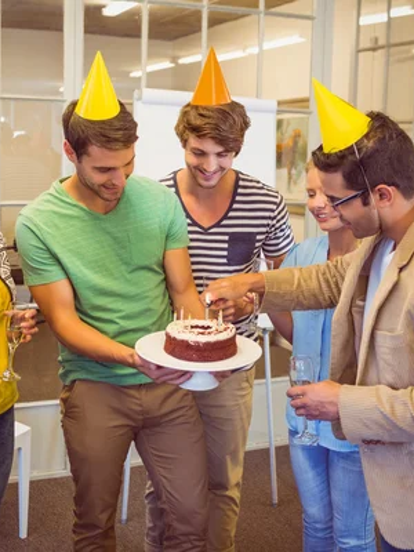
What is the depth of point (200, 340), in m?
1.92
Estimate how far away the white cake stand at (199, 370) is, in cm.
184.1
